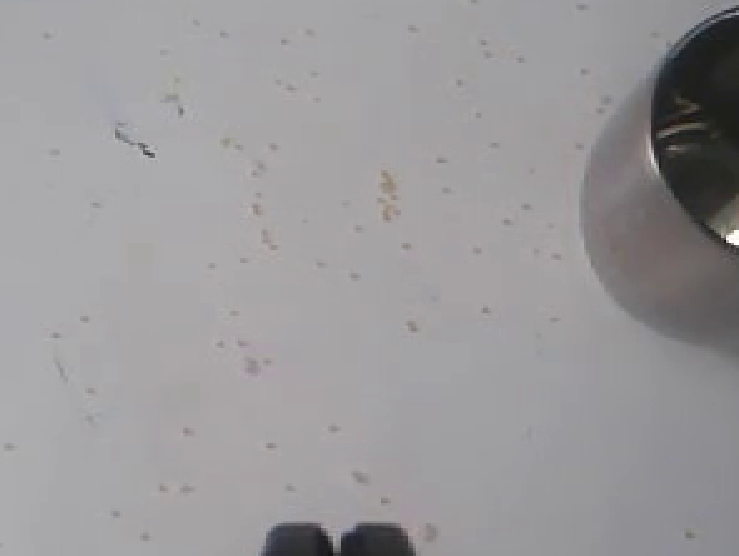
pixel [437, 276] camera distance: 342 mm
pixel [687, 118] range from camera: 329 mm
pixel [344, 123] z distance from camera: 354 mm
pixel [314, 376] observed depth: 330 mm
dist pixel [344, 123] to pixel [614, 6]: 90 mm
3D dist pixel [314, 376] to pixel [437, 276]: 45 mm
